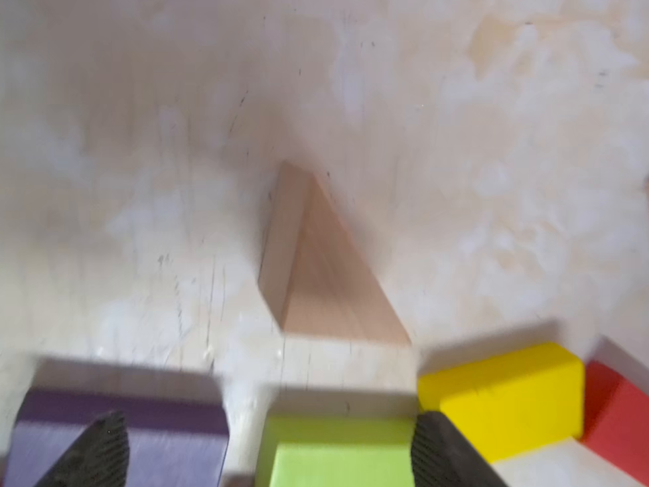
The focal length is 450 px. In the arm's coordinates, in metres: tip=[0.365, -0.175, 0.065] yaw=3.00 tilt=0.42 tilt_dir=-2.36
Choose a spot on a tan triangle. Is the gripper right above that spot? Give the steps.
Tan triangle: at (319, 286)
Spot straight below the gripper: (221, 332)
Gap right in the image ~ 0.022 m
Gap up in the image ~ 0.022 m
Image right, in the arm's axes = (cos(yaw), sin(yaw)) = (cos(3.00), sin(3.00)) = (-0.990, 0.141)
Image up, in the arm's axes = (-sin(yaw), cos(yaw)) = (-0.141, -0.990)
Move = gap right * image right + gap up * image up = 0.022 * (-0.990, 0.141) + 0.022 * (-0.141, -0.990) = (-0.025, -0.019) m
Goal = tip + move = (0.365, -0.175) + (-0.025, -0.019) = (0.340, -0.194) m
Length of the move = sqrt((-0.025)**2 + (-0.019)**2) = 0.031 m
Lined up (within 0.02 m)? 0.031 >= 0.02, so no
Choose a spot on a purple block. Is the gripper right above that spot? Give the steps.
Purple block: at (177, 432)
Spot straight below the gripper: (221, 332)
Gap right in the image ~ -0.015 m
Gap up in the image ~ -0.021 m
Image right, in the arm's axes = (cos(yaw), sin(yaw)) = (cos(3.00), sin(3.00)) = (-0.990, 0.141)
Image up, in the arm's axes = (-sin(yaw), cos(yaw)) = (-0.141, -0.990)
Move = gap right * image right + gap up * image up = -0.015 * (-0.990, 0.141) + (-0.021) * (-0.141, -0.990) = (0.018, 0.019) m
Goal = tip + move = (0.365, -0.175) + (0.018, 0.019) = (0.383, -0.156) m
Length of the move = sqrt(0.018**2 + 0.019**2) = 0.026 m
Lined up (within 0.02 m)? 0.026 >= 0.02, so no
